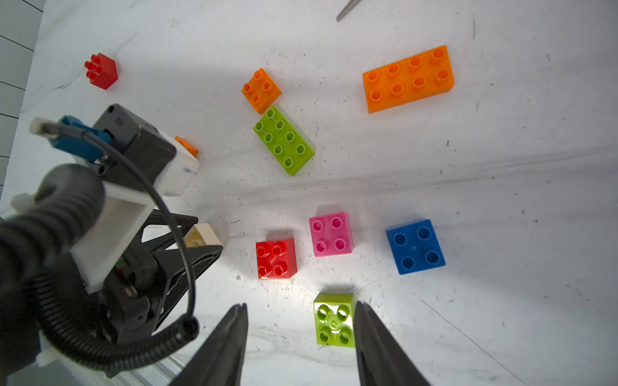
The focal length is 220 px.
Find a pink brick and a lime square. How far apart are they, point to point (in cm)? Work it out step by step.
Pink brick: at (331, 233), depth ~ 17.8 cm
Lime square: at (334, 319), depth ~ 17.2 cm
Difference across the image ~ 6.3 cm
Depth difference = 17.8 - 17.2 = 0.6 cm
Total distance = sqrt(difference across the image**2 + depth difference**2) = sqrt(6.3**2 + 0.6**2) = 6.3 cm
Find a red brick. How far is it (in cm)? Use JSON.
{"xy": [276, 257], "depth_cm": 19.5}
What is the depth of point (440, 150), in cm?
17.2
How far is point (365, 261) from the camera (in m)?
0.185
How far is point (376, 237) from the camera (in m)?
0.184
